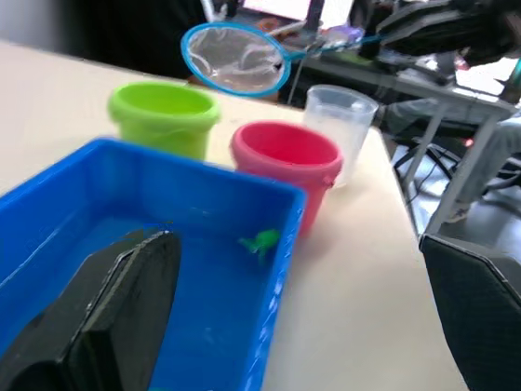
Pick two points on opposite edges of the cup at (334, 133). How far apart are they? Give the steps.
Physical size ≈ 8.1 cm
Endpoints: (303, 121), (362, 145)
Size in the image = √((362 - 303)² + (145 - 121)²) = 64 px
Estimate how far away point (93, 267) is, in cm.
6.7
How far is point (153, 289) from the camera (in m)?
0.075
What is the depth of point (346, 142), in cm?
45.4
